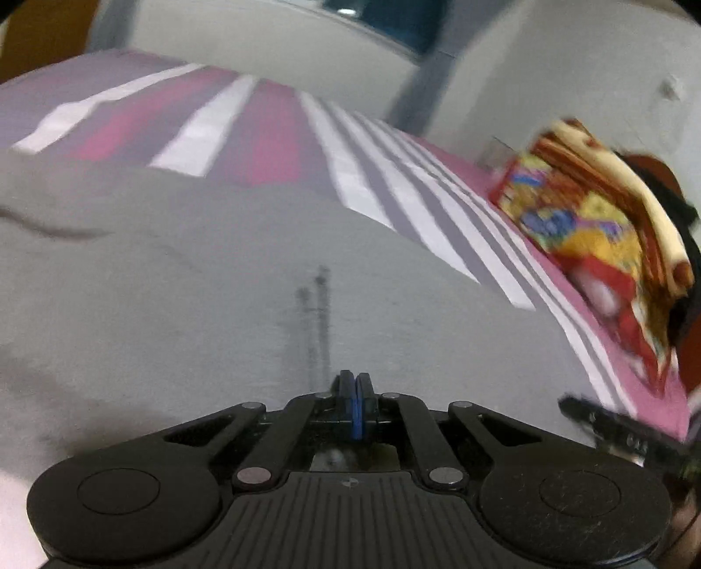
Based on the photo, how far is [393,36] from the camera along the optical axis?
136.6cm

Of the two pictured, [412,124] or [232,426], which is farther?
[412,124]

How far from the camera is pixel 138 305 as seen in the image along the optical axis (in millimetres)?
123

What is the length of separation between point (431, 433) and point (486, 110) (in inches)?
84.99

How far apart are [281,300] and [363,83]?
5.909ft

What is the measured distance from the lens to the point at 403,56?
144.3cm

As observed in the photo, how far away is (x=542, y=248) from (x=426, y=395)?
0.686 meters

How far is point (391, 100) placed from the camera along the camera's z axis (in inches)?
63.69

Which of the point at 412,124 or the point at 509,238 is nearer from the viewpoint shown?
the point at 509,238

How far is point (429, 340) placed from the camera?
0.206 meters

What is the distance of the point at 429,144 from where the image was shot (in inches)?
45.04

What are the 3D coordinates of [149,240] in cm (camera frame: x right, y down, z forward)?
(-10.8, -3.3, 14.9)

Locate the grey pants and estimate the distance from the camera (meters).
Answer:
(210, 272), 0.157 meters

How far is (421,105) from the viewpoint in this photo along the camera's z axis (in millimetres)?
1574

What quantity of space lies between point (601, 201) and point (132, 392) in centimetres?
92.3

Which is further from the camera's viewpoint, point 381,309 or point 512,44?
point 512,44

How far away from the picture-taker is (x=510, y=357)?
0.785 feet

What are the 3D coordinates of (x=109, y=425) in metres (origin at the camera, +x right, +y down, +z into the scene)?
(-0.083, 0.042, 0.084)
